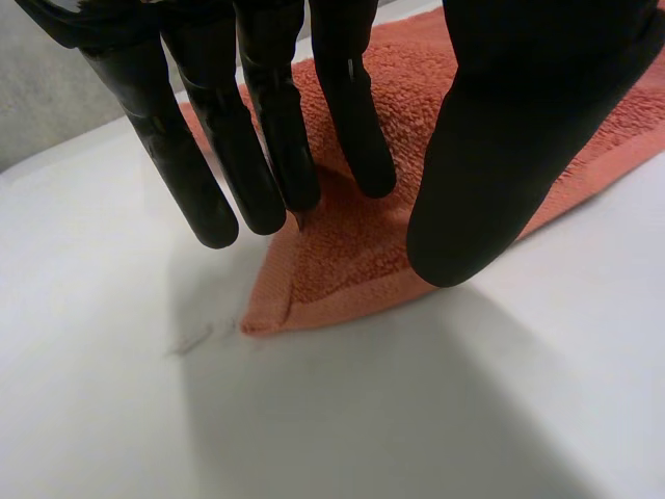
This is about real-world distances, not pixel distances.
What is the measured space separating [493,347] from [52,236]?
0.921ft

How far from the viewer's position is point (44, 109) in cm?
56.6

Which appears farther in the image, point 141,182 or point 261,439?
point 141,182

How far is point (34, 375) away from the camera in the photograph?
0.494 feet

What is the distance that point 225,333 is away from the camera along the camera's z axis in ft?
0.45

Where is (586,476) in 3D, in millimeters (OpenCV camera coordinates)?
(49, 43, 78)

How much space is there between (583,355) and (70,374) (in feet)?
0.53

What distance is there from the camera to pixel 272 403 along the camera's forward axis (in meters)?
0.11

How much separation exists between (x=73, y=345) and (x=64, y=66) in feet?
1.82

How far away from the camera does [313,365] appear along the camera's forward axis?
11.4 cm

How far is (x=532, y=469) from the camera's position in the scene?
80 millimetres

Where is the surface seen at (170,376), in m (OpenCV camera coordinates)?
(-0.051, 0.039, 0.128)

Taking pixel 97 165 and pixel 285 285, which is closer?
pixel 285 285

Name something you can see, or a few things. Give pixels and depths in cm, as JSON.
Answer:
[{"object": "towel", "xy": [343, 261], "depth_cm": 13.7}]

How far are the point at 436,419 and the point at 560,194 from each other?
86mm

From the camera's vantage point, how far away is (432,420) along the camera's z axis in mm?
93

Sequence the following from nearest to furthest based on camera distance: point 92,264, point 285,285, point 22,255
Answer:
point 285,285 → point 92,264 → point 22,255

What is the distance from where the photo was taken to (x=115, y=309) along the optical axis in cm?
16.9
